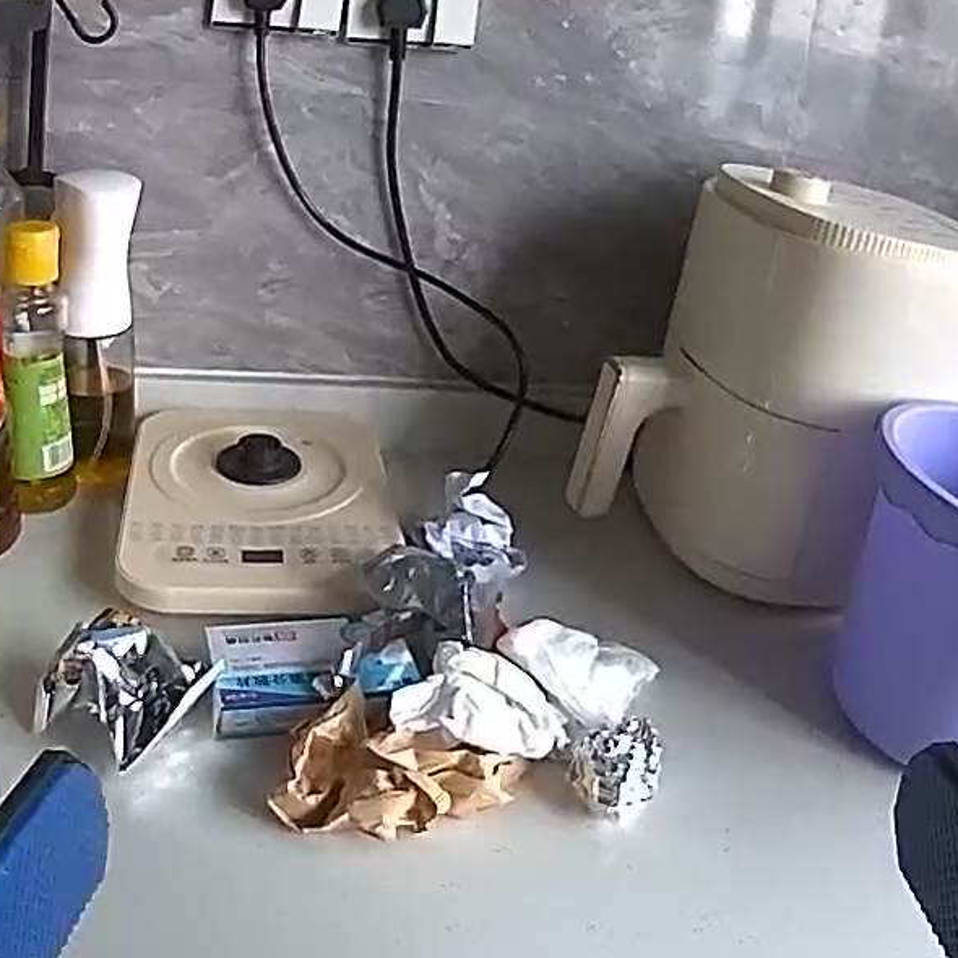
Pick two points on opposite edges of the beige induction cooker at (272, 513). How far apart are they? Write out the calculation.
True span ≈ 16.8 cm
Edge pixels: (124, 513), (395, 513)
Span in the image = 395 - 124 = 271 px
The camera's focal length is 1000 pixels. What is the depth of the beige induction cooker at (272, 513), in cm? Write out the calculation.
Distance from the camera = focal length * true span / span in the image = 1000 * 16.8 / 271 = 62.0 cm
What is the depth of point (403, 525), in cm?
66.5
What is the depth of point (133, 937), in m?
0.351
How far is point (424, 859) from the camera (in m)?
0.417
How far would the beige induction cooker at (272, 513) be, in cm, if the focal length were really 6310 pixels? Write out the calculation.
Distance from the camera = focal length * true span / span in the image = 6310 * 16.8 / 271 = 391.2 cm
